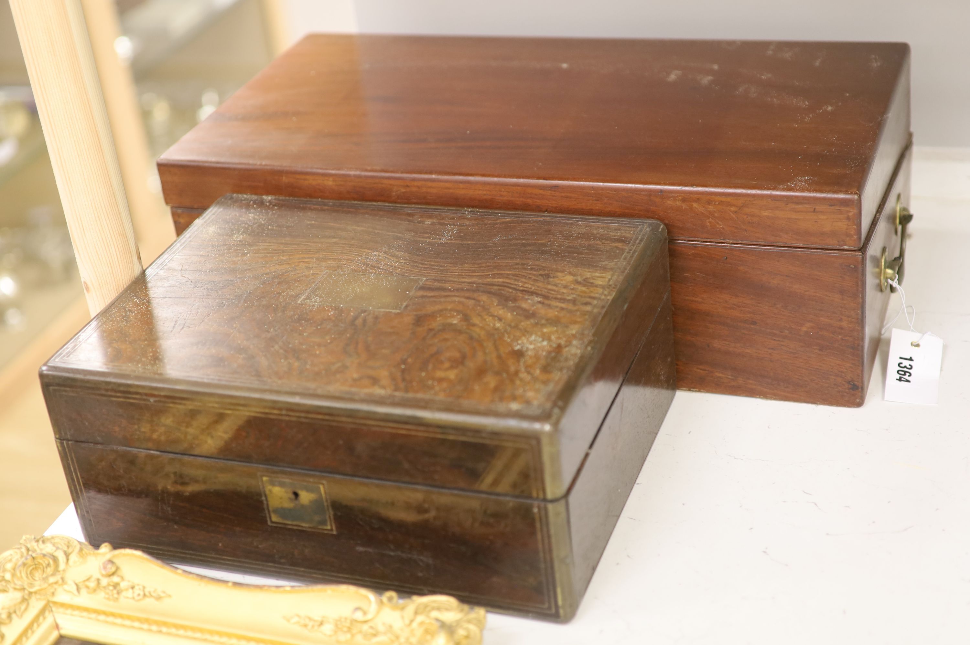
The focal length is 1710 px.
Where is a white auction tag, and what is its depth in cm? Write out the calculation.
Location: (914, 368)
Edge pixels: (911, 403), (916, 332)
Span in the image = sqrt((916 - 911)^2 + (403 - 332)^2) = 71 px
Physical span ≈ 4.0 cm
Distance from the camera = focal length * physical span / span in the image = 1710 * 4.0 / 71 = 96.3 cm
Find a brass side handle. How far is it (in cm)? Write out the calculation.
Location: (900, 259)
Edge pixels: (885, 290), (901, 196)
Span in the image = sqrt((901 - 885)^2 + (290 - 196)^2) = 95 px
Physical span ≈ 5.5 cm
Distance from the camera = focal length * physical span / span in the image = 1710 * 5.5 / 95 = 99.0 cm
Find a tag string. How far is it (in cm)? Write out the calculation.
Location: (908, 318)
Edge pixels: (889, 280), (919, 345)
Span in the image = sqrt((919 - 889)^2 + (345 - 280)^2) = 72 px
Physical span ≈ 4.2 cm
Distance from the camera = focal length * physical span / span in the image = 1710 * 4.2 / 72 = 99.8 cm
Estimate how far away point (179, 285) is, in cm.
90.1
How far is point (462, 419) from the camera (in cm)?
78.5
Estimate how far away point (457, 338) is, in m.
0.836
